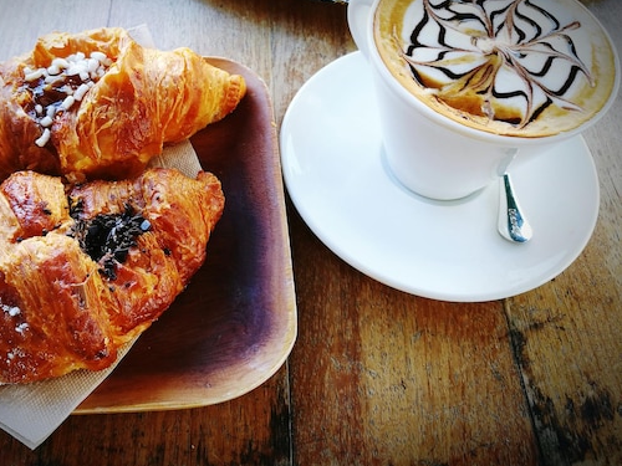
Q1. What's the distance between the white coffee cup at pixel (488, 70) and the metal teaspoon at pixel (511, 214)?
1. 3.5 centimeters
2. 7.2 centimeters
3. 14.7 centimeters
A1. 2

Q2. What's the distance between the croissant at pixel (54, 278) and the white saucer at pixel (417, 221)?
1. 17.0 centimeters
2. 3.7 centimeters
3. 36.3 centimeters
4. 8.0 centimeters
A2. 1

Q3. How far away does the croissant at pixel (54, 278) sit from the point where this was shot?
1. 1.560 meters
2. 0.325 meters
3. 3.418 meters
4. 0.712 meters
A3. 2

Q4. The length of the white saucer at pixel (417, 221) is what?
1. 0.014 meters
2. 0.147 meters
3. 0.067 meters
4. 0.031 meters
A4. 2

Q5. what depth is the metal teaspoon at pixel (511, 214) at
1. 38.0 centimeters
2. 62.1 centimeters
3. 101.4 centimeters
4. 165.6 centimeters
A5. 1

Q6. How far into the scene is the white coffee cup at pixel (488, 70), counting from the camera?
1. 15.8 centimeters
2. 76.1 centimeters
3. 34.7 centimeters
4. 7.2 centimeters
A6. 3

